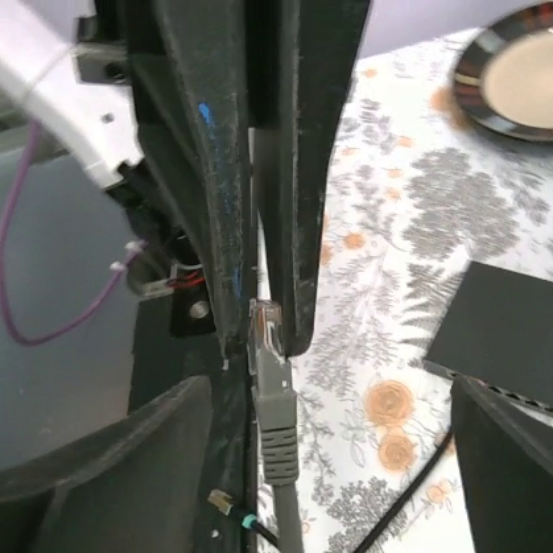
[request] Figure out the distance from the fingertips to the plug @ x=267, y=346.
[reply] roughly 3.7 cm
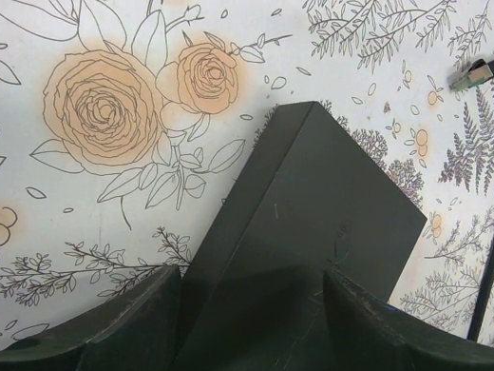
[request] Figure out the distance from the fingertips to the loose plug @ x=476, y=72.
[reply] roughly 19.4 cm
